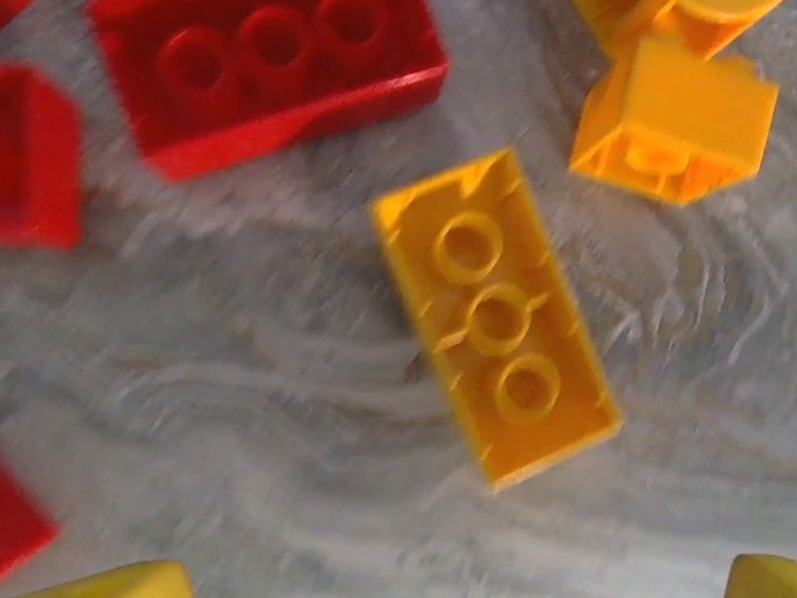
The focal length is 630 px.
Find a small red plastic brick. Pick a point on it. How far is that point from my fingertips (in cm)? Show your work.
Where the fingertips would meet: at (455, 595), depth ≈ 9.3 cm
Small red plastic brick: at (237, 66), depth ≈ 12.5 cm
Forward = object depth - fingertip depth = 12.5 - 9.3 = 3.2 cm
Right of the fingertips ≈ -4.3 cm
Down from the fingertips ≈ -9.3 cm
Straight-line distance = sqrt(forward^2 + right^2 + down^2) = sqrt(3.2^2 + (-4.3)^2 + (-9.3)^2) = 10.7 cm
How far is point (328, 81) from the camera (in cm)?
12.9
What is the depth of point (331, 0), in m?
0.125
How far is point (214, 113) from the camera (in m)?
0.125
